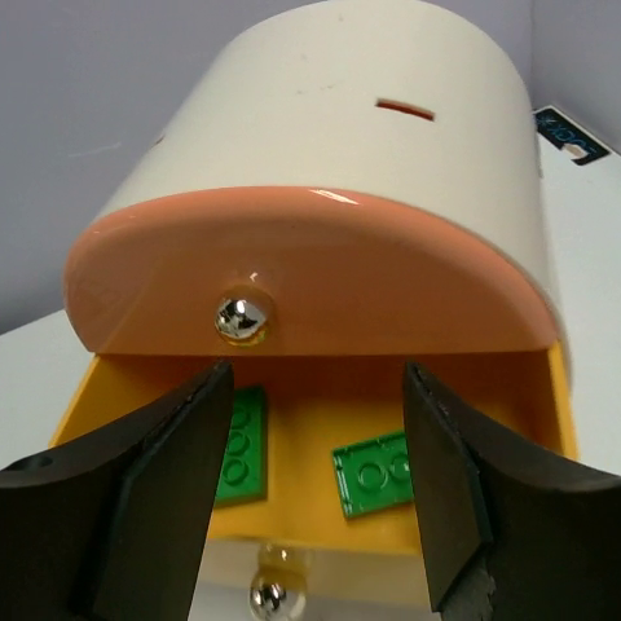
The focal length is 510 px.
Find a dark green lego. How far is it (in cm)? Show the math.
Location: (373, 466)
Opposite edges: (367, 441), (382, 509)
Span in the image = √((382 - 367)² + (509 - 441)²) = 70 px
Real span ≈ 3.4 cm
Depth = focal length · real span / span in the image = 510 · 3.4 / 70 = 24.8 cm
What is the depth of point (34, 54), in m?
0.445
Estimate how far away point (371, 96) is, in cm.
19.3
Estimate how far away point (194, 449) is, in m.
0.112
